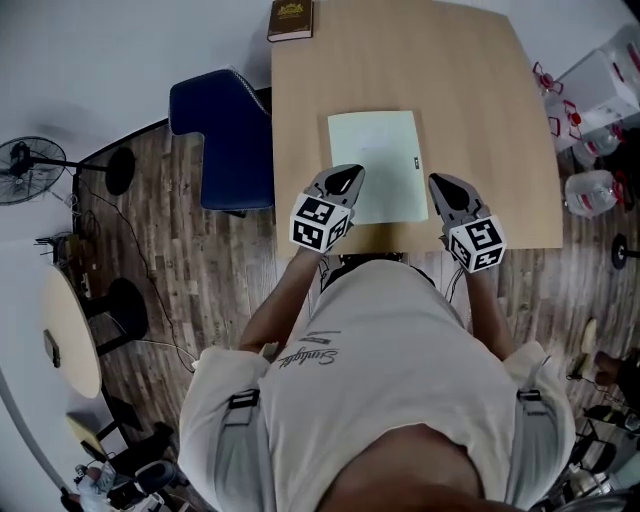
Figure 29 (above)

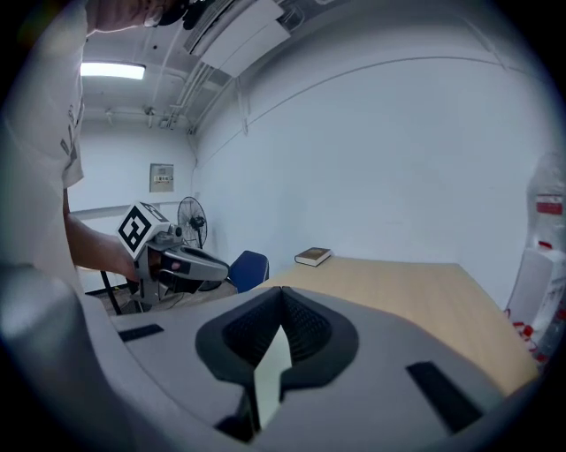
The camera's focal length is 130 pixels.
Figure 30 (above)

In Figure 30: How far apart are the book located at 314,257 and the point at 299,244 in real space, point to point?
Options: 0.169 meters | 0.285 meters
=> 0.285 meters
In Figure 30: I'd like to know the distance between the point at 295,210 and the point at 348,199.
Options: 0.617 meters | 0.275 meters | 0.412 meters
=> 0.412 meters
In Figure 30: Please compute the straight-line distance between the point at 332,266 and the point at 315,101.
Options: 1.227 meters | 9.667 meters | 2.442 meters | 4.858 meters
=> 1.227 meters
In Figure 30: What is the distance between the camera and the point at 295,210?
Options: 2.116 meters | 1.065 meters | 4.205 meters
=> 1.065 meters
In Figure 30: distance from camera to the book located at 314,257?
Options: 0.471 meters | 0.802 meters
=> 0.802 meters
